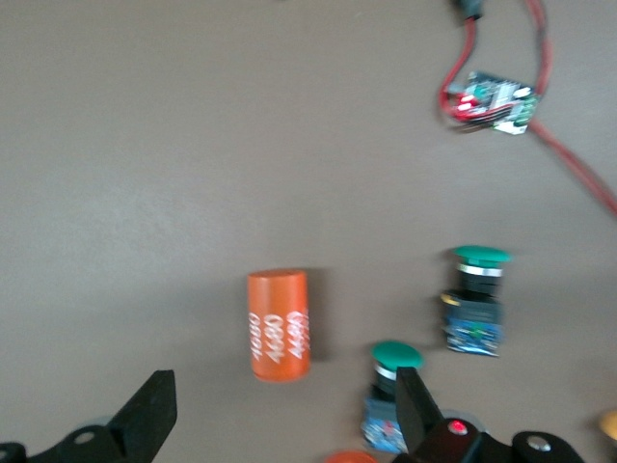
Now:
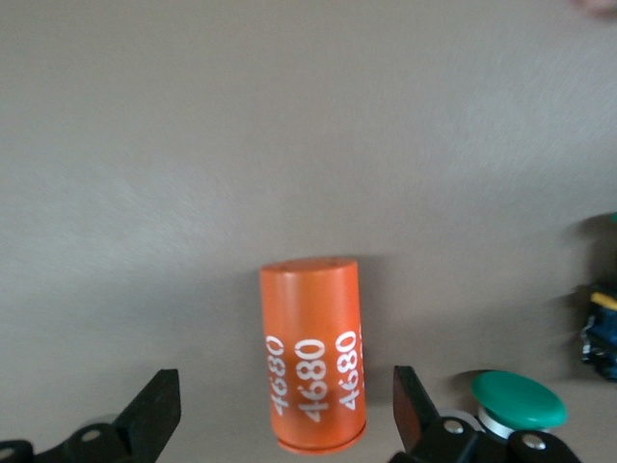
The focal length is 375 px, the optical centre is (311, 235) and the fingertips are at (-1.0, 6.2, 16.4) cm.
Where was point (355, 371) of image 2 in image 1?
[301, 336]
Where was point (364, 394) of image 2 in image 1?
[309, 352]
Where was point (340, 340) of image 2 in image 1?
[292, 317]
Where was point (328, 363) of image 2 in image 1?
[284, 330]
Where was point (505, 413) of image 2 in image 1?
[386, 362]
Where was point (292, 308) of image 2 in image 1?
[265, 298]
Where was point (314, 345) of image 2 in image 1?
[277, 319]
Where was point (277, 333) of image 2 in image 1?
[256, 312]
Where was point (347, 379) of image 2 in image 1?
[296, 340]
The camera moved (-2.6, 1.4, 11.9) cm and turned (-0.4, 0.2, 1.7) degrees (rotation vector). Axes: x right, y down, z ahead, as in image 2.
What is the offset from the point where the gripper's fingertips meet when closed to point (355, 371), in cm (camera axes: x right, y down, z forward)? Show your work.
Match in image 1: (301, 336)
Lens distortion: small
Without the rotation = (301, 336) rotated by (0.4, -0.2, -1.7) degrees = (303, 333)
Disparity in x = 303 - 355 = -52 px
Pixels from centre = 303 - 311 = -8 px
Depth = (focal length * move right - pixels from centre * move ahead) / disparity = (375 * (-2.6) - (-8) * 11.9) / (-52) = (-975 - (-95.2)) / (-52) = -879.8 / (-52) = 16.9 cm
Right of the camera = (x - centre x) * depth / focal length = (355 - 311) * 16.9 / 375 = 2.0 cm
Down from the camera = (y - centre y) * depth / focal length = (371 - 235) * 16.9 / 375 = 6.1 cm
From the fingertips = (right, down, depth) - fingertips = (2.0, 6.1, 16.9) - (-1.0, 6.2, 16.4) = (3.0, -0.1, 0.5) cm
Would closing now pinch that exact spot? maybe
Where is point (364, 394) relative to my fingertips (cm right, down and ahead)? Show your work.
Match in image 1: (309, 352)
Lens distortion: small
Without the rotation = (309, 352) rotated by (0.4, -0.2, -1.7) degrees = (311, 349)
Disparity in x = 311 - 364 = -53 px
Pixels from centre = 311 - 311 = 0 px
Depth = (focal length * move right - pixels from centre * move ahead) / disparity = (375 * (-2.6) - 0 * 11.9) / (-53) = (-975 - 0) / (-53) = -975 / (-53) = 18.4 cm
Right of the camera = (x - centre x) * depth / focal length = (364 - 311) * 18.4 / 375 = 2.6 cm
Down from the camera = (y - centre y) * depth / focal length = (394 - 235) * 18.4 / 375 = 7.8 cm
From the fingertips = (right, down, depth) - fingertips = (2.6, 7.8, 18.4) - (-1.0, 6.2, 16.4) = (3.6, 1.6, 2.0) cm
Would closing now pinch that exact spot? no
